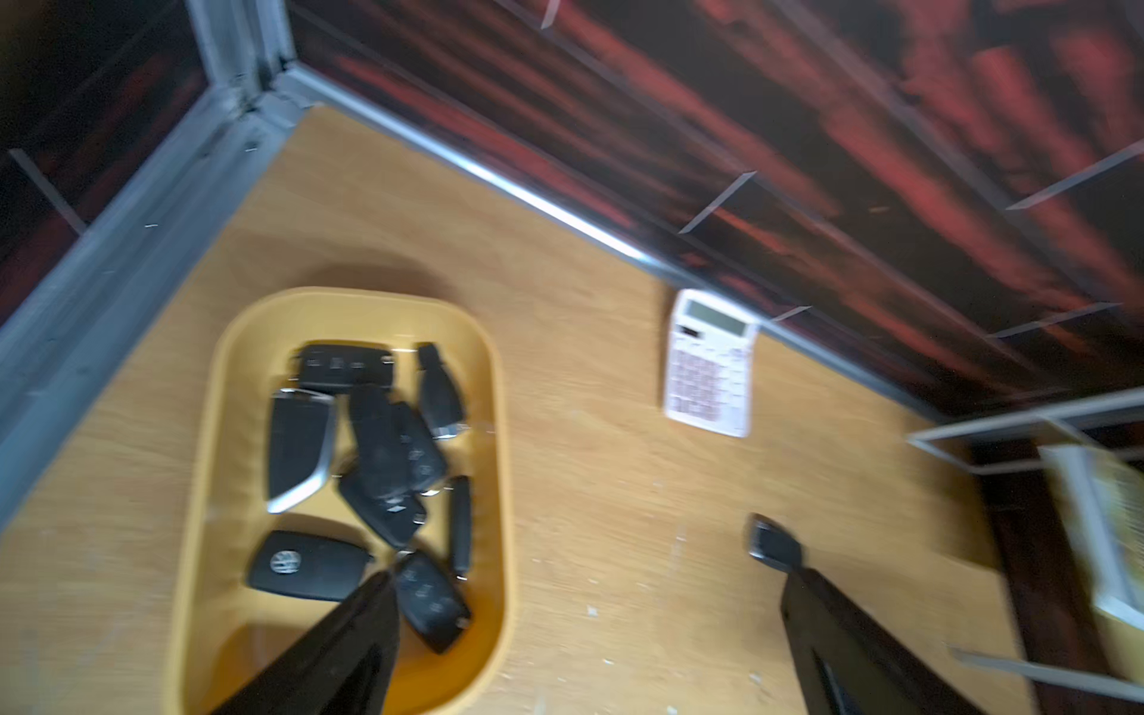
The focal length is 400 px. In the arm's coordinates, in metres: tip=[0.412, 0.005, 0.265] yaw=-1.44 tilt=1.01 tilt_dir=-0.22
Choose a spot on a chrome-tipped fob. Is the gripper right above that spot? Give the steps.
Chrome-tipped fob: at (304, 415)
Spot straight below the gripper: (424, 576)
Gap right in the picture ≈ -0.097 m
Gap up in the picture ≈ 0.097 m
Picture right, in the arm's axes = (cos(yaw), sin(yaw)) = (cos(-1.44), sin(-1.44)) = (0.130, -0.991)
Picture up, in the arm's axes = (-sin(yaw), cos(yaw)) = (0.991, 0.130)
Move = gap right × picture right + gap up × picture up = -0.097 × (0.130, -0.991) + 0.097 × (0.991, 0.130) = (0.084, 0.109) m
New position = tip + move = (0.412, 0.005) + (0.084, 0.109) = (0.496, 0.114) m
Distance to move = √(0.084² + 0.109²) = 0.138 m
Lined up (within 0.02 m)? 0.138 ≥ 0.02, so no
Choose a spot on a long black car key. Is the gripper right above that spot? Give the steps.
Long black car key: at (335, 366)
Spot straight below the gripper: (424, 576)
Gap right in the picture ≈ -0.087 m
Gap up in the picture ≈ 0.137 m
Picture right, in the arm's axes = (cos(yaw), sin(yaw)) = (cos(-1.44), sin(-1.44)) = (0.130, -0.991)
Picture up, in the arm's axes = (-sin(yaw), cos(yaw)) = (0.991, 0.130)
Move = gap right × picture right + gap up × picture up = -0.087 × (0.130, -0.991) + 0.137 × (0.991, 0.130) = (0.124, 0.104) m
New position = tip + move = (0.412, 0.005) + (0.124, 0.104) = (0.536, 0.109) m
Distance to move = √(0.124² + 0.104²) = 0.162 m
Lined up (within 0.02 m)? 0.162 ≥ 0.02, so no
